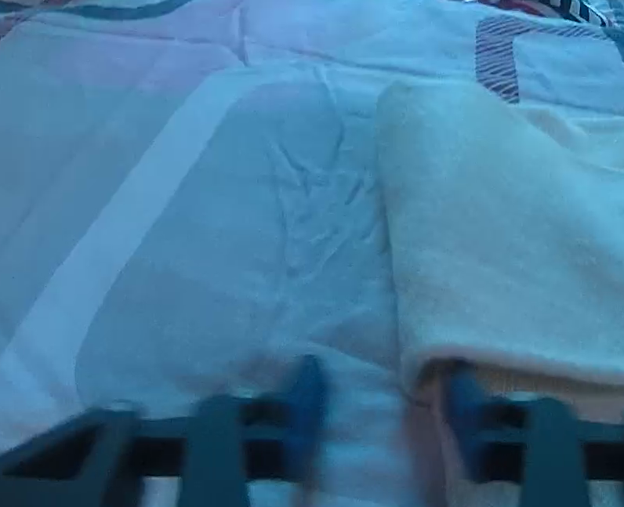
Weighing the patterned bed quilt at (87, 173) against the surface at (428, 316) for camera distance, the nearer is the surface at (428, 316).
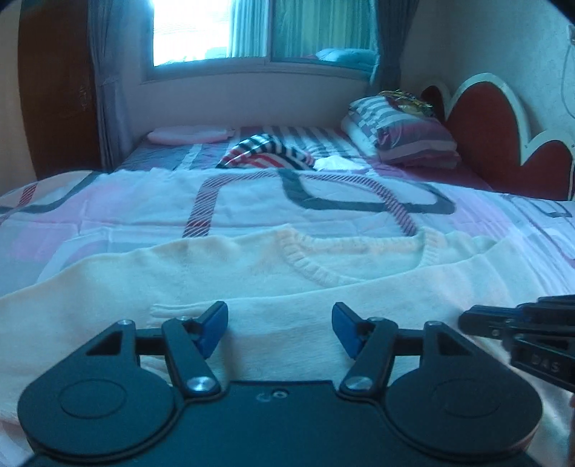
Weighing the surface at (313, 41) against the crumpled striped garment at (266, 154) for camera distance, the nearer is the crumpled striped garment at (266, 154).
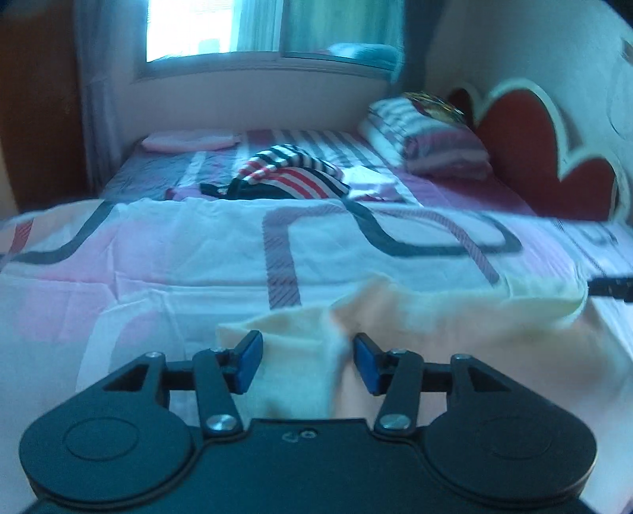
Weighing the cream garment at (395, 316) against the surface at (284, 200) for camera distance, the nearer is the cream garment at (395, 316).
